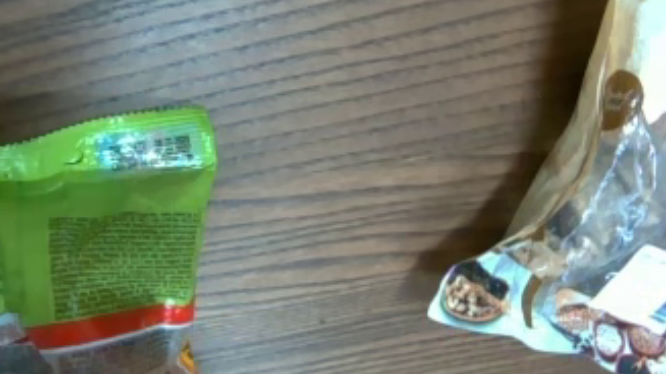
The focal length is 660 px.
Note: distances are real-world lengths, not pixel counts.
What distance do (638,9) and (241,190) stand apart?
0.177 metres

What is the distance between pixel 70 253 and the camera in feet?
0.730

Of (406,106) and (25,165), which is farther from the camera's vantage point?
(406,106)

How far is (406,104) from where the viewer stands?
0.298 metres

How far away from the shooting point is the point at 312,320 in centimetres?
30.5

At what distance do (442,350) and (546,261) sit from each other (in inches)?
2.86

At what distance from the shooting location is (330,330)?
1.016 ft

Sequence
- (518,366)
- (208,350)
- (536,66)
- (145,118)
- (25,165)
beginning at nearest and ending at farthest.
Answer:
(25,165) → (145,118) → (208,350) → (536,66) → (518,366)

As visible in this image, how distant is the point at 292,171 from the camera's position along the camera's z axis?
0.940 ft

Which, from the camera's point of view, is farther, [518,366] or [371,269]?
[518,366]

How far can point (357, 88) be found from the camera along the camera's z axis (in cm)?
28.9

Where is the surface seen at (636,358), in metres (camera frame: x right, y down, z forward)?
(0.132, 0.076, 0.309)

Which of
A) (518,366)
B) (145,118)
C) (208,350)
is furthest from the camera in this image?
(518,366)

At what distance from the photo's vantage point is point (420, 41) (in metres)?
0.294

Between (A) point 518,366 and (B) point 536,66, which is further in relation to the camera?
(A) point 518,366

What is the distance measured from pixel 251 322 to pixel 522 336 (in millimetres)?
120

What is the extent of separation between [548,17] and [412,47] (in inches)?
2.68

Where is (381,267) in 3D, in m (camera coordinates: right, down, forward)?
(0.021, 0.037, 0.312)

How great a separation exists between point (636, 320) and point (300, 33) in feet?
0.629

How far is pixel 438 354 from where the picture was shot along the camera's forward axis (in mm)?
334

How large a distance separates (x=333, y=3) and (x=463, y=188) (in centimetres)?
10.5

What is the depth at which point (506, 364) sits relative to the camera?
0.350 metres

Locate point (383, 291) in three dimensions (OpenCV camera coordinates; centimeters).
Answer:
(2.3, 4.9, 31.5)
